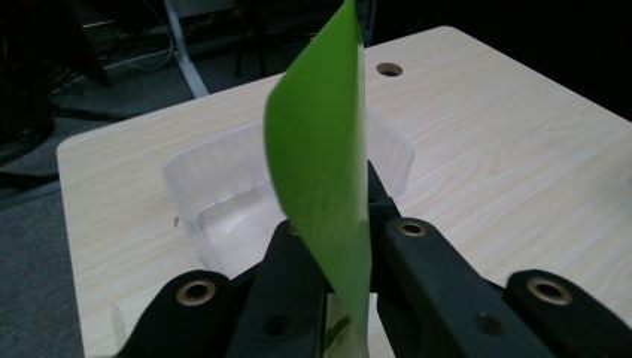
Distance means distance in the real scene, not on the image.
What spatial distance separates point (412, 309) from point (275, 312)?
31mm

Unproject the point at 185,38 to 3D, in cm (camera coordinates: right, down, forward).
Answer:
(-73.6, -80.2, 183.5)

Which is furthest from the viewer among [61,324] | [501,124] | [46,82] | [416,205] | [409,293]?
[46,82]

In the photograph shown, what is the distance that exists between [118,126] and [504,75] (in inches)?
26.69

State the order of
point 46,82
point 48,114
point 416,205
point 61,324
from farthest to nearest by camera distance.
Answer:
point 46,82, point 48,114, point 61,324, point 416,205

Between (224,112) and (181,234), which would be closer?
(181,234)

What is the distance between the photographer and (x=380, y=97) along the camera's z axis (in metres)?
0.546

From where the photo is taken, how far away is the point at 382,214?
0.278 ft

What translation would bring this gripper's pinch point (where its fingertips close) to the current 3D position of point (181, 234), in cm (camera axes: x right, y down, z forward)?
(-16.3, 5.8, 25.5)

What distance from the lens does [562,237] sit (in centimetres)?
38.2

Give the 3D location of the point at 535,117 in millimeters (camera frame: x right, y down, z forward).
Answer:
(366, -101, 529)

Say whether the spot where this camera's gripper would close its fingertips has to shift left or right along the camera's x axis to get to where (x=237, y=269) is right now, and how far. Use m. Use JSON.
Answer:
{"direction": "left", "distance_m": 0.092}

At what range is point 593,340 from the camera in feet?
0.159

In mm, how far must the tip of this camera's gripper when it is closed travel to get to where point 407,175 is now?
264

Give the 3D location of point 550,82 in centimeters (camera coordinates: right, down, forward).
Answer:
(44.1, -17.8, 59.6)

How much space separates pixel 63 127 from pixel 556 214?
171.0cm

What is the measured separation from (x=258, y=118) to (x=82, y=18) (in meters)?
1.890

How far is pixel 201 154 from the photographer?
13.40 inches

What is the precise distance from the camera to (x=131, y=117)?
4.613 ft

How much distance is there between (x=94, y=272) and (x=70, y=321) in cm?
76.3

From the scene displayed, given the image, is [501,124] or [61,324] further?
[61,324]

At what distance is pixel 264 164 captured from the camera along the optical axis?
40.1 cm

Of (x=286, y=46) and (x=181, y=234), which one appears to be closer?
(x=181, y=234)

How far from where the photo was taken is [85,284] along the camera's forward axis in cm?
32.7

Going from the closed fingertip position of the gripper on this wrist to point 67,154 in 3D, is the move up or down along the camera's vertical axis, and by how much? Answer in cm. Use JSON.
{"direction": "up", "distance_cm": 4.0}

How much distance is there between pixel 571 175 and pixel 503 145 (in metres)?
0.096

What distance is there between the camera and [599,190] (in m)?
0.435
